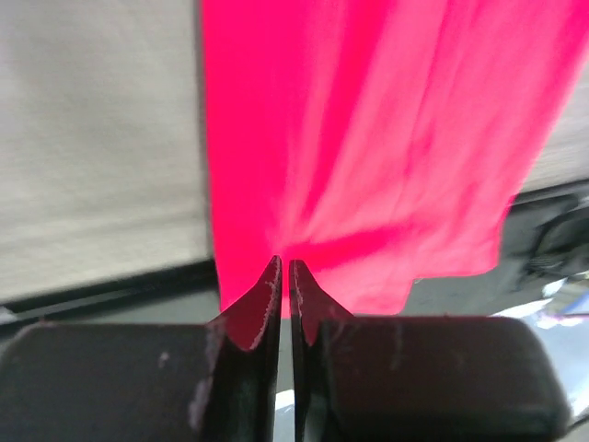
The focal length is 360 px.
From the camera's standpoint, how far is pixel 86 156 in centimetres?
12.7

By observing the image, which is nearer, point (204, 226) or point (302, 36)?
point (302, 36)

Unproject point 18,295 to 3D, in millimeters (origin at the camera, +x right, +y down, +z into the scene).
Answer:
(-111, 29, 143)

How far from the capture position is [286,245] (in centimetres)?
18.4

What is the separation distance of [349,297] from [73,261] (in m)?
0.145

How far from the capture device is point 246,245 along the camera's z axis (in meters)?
0.175

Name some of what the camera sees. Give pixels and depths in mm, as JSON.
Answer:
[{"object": "cloth", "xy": [368, 138], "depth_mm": 171}]

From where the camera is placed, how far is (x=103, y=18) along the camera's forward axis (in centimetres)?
10.9

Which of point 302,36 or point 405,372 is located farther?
point 302,36

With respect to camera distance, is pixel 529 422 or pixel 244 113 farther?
pixel 244 113

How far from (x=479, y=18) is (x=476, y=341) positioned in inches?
6.97

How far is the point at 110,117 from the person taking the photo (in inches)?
4.85

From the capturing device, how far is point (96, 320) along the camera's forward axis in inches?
6.44

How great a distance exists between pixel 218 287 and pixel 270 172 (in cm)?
6.6

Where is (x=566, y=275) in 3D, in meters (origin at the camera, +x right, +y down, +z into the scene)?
(0.237, 0.046, 0.312)

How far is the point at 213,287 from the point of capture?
0.182 meters

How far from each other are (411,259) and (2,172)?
204mm

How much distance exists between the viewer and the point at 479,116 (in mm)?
192
